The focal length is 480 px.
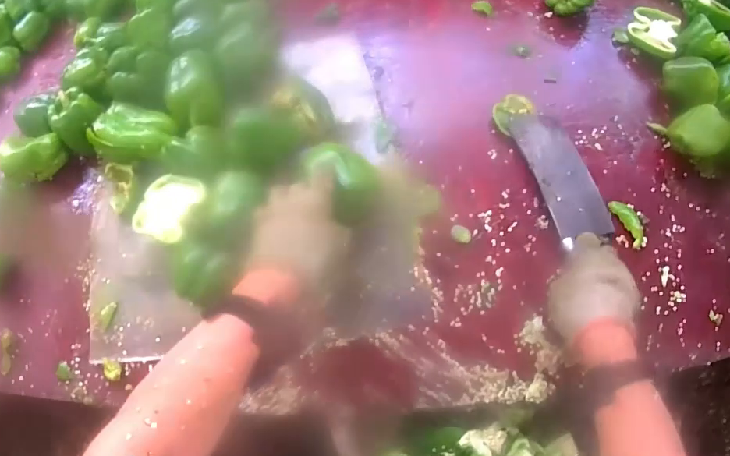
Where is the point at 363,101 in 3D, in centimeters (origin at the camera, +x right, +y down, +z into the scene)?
(0.1, -15.9, 59.5)

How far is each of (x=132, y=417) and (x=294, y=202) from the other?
0.789 feet

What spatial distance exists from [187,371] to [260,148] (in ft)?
0.894

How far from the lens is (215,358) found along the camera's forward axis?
31.7cm

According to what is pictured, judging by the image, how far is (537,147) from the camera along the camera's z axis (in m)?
0.545

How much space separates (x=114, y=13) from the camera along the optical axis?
71.2 centimetres

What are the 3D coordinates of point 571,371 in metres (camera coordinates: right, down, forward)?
(0.228, 0.150, 0.468)

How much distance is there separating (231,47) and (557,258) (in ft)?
1.547

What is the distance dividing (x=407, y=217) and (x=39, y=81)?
0.667 m

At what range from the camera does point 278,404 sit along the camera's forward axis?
1.574 feet

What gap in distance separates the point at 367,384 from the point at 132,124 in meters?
0.423

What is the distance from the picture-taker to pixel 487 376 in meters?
0.474

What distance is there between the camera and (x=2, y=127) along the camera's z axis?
2.109 feet

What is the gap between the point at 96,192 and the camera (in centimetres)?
58.0

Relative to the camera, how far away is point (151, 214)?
518 millimetres

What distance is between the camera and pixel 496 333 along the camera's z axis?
19.32 inches

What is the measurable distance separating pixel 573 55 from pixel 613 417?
1.627 ft

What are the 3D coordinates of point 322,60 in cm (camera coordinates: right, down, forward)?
(-5.1, -22.3, 61.6)
